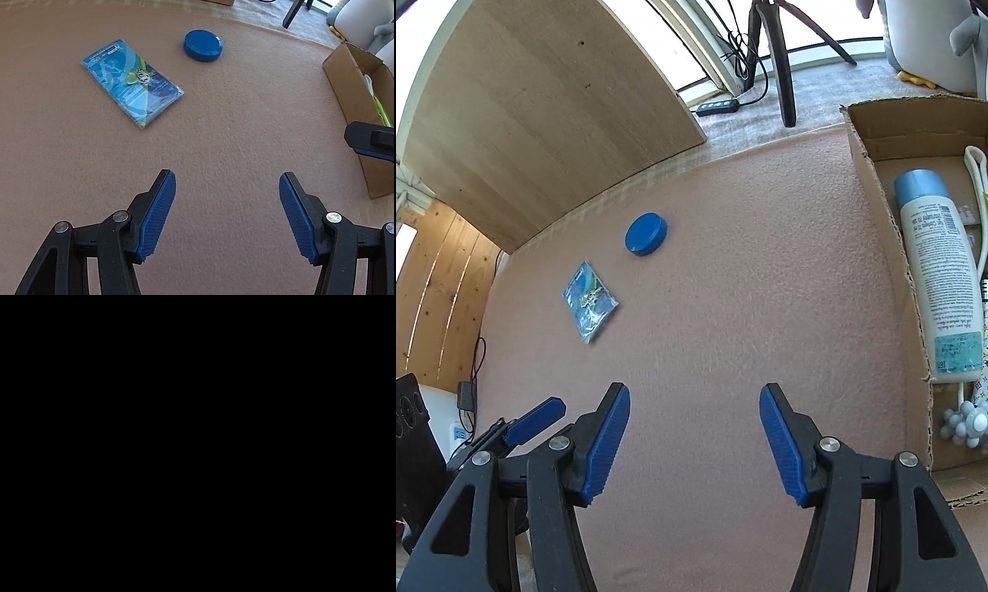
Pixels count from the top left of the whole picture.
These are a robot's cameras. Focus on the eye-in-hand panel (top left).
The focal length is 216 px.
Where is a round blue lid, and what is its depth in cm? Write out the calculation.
Location: (202, 45)
Endpoints: (183, 41), (222, 50)
Span in pixels = √((222 - 183)² + (50 - 41)²) = 40 px
True span ≈ 4.9 cm
Depth = focal length × true span / span in pixels = 216 × 4.9 / 40 = 26.5 cm
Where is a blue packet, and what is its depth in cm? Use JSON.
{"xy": [132, 81], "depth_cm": 19.8}
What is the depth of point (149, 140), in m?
0.183
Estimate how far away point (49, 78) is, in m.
0.169
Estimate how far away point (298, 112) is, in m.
0.271
